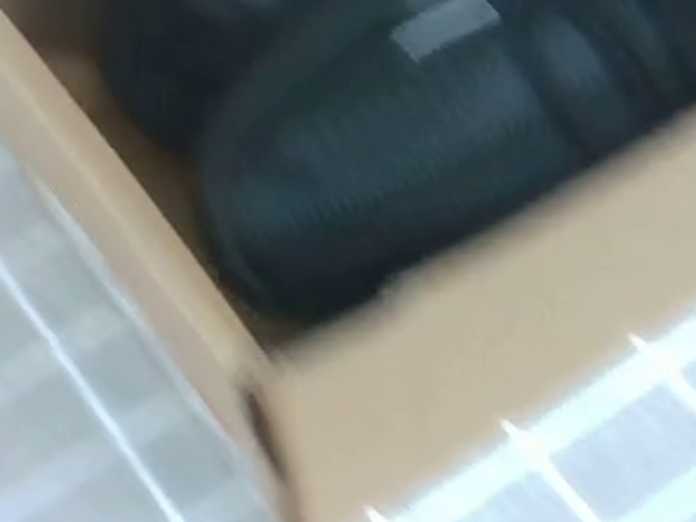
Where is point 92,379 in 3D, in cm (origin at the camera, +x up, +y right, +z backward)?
(-3.7, -8.0, -44.4)

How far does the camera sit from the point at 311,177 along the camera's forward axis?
1.258 feet

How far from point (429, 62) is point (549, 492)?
12.8 cm

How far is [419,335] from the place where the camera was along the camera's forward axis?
0.32m

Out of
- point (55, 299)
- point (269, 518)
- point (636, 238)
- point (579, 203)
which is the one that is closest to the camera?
point (579, 203)

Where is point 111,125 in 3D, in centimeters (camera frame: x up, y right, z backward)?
(4.6, -8.1, -49.0)

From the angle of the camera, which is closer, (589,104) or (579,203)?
(579,203)

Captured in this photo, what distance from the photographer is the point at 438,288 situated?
12.01 inches

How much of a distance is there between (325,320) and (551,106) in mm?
88

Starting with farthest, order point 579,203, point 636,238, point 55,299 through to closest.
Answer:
point 55,299 → point 636,238 → point 579,203

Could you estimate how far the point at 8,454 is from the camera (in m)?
0.43

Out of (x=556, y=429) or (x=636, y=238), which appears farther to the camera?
(x=556, y=429)

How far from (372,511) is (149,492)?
6.9cm

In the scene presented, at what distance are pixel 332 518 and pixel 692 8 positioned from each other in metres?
0.17

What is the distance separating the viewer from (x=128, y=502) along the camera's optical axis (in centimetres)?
42.0

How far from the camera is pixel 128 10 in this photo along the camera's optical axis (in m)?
0.43

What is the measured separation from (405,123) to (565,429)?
4.19 inches

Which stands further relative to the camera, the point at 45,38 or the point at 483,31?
the point at 45,38

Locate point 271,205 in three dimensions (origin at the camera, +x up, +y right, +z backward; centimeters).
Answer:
(1.5, -2.1, -38.5)

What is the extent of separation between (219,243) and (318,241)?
0.093 feet

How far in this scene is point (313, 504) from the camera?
1.213ft

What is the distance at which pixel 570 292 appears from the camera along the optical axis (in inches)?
14.12

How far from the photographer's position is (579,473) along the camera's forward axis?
0.41 metres
